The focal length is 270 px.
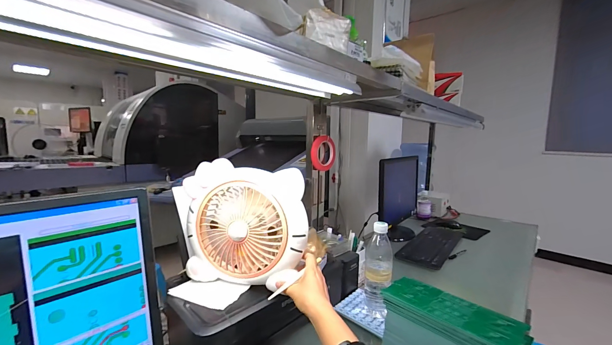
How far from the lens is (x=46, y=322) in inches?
13.77

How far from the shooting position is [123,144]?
2.43 meters

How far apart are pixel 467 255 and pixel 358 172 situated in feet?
3.12

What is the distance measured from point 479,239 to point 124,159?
8.900 feet

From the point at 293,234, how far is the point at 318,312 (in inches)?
5.81

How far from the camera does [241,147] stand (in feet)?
8.65

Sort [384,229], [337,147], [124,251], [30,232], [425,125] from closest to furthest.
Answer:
[30,232]
[124,251]
[384,229]
[425,125]
[337,147]

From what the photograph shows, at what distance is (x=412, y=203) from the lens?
135.5 cm

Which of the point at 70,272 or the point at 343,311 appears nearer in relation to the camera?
the point at 70,272

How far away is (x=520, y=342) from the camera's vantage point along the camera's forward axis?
1.412ft

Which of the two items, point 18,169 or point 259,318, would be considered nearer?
point 259,318

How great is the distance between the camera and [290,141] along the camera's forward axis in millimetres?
2621

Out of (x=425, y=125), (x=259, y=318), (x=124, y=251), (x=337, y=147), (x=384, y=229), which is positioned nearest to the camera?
(x=124, y=251)

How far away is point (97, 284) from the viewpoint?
39.2cm

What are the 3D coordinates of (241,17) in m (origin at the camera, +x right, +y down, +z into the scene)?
(-0.085, -0.203, 0.359)

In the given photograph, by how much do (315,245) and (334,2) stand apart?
185.4 centimetres

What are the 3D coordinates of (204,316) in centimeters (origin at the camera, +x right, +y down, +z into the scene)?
(-17.9, 25.5, 48.4)

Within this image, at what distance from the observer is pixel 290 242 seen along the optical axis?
534 millimetres

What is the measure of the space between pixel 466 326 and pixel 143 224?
1.851 ft

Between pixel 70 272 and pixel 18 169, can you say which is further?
pixel 18 169

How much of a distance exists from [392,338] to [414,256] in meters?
0.49

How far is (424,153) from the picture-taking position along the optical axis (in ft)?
5.73

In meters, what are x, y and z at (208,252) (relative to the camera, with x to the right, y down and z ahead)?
(-0.205, 0.169, 0.576)
